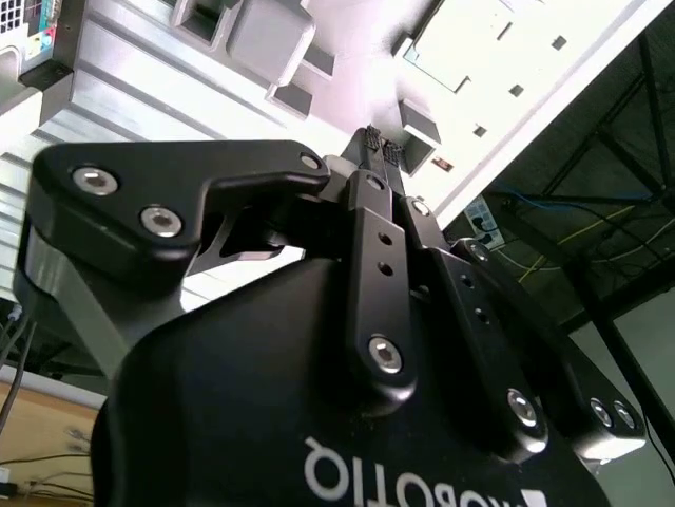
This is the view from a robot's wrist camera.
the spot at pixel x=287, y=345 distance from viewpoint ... 72mm
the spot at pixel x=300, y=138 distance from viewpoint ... 348mm
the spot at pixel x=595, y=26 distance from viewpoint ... 289mm
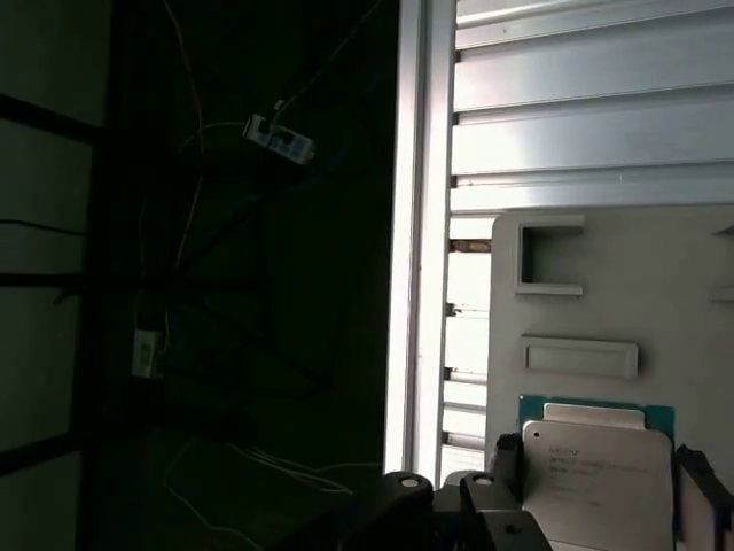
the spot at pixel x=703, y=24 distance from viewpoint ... 226mm
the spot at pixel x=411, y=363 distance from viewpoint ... 259mm
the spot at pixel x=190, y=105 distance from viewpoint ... 1280mm
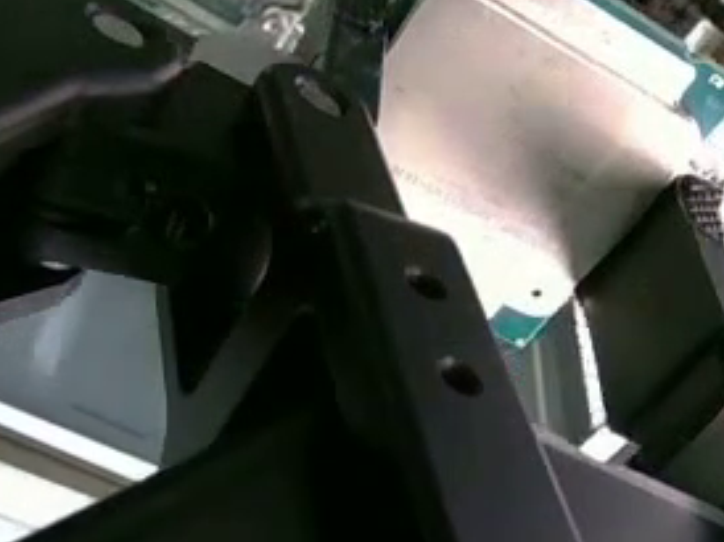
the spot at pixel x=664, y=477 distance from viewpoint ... 123mm
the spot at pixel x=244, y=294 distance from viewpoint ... 109mm
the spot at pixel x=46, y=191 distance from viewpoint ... 109mm
